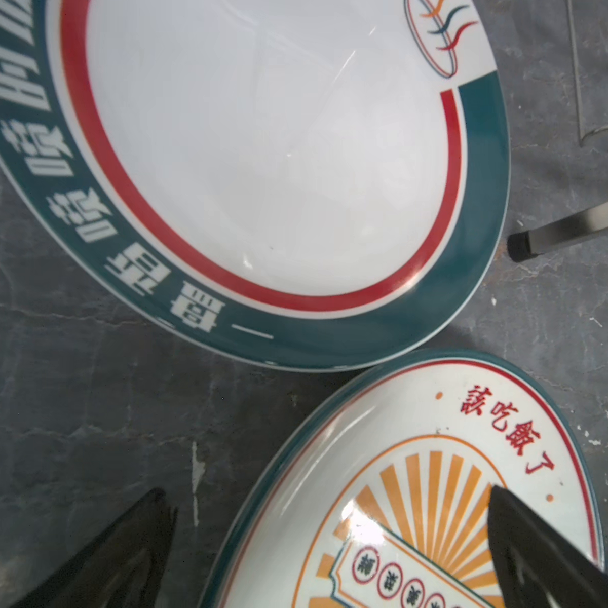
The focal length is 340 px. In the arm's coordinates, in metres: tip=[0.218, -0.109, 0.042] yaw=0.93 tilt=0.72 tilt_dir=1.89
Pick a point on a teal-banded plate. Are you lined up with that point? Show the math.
Teal-banded plate: pixel (258, 157)
Going straight down, the gripper lands at: (298, 479)
Error right in the picture ≈ -0.012 m
Error up in the picture ≈ 0.108 m
Picture right, in the arm's axes = (cos(yaw), sin(yaw)) = (cos(0.93), sin(0.93)) = (0.598, 0.802)
Picture up, in the arm's axes = (-sin(yaw), cos(yaw)) = (-0.802, 0.598)
Move = error right · picture right + error up · picture up = -0.012 · (0.598, 0.802) + 0.108 · (-0.802, 0.598) = (-0.094, 0.055) m
Goal = tip + move = (0.218, -0.109) + (-0.094, 0.055) = (0.124, -0.054) m
Length of the move = √((-0.094)² + 0.055²) = 0.109 m
Lined up (within 0.02 m)? 0.109 ≥ 0.02, so no
